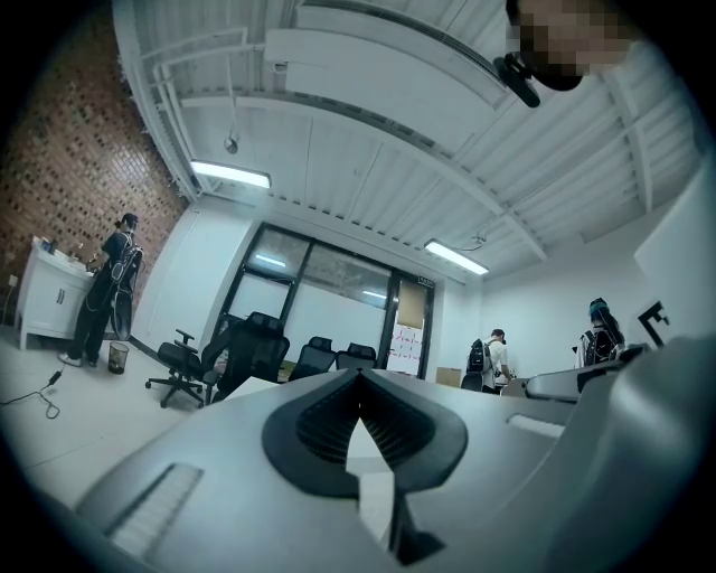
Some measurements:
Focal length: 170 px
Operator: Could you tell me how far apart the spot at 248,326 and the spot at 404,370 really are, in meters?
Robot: 2.47 m
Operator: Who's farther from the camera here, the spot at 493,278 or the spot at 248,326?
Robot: the spot at 493,278
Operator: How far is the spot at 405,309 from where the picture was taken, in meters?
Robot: 2.97 m
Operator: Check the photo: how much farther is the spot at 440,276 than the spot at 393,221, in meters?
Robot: 0.69 m
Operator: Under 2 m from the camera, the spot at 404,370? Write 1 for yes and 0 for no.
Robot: 0
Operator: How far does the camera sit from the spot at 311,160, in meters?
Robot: 1.69 m
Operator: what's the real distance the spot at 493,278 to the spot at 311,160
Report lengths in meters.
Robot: 3.62 m
